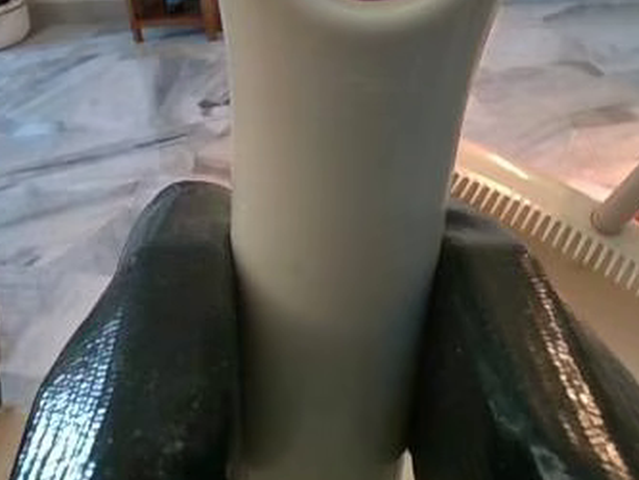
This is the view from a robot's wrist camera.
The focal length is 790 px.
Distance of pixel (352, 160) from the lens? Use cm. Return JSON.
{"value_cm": 6.5}
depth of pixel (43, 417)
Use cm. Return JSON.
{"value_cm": 6.0}
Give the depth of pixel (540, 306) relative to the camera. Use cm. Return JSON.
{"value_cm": 7.2}
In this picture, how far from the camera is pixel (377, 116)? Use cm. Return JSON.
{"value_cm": 6.4}
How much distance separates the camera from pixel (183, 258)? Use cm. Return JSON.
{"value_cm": 7.3}
